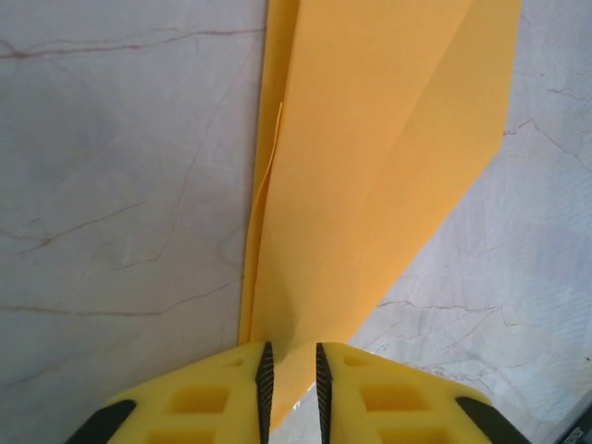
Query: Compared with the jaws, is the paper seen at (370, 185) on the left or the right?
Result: right
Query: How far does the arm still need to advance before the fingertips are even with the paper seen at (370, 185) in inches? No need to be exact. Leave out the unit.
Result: 1
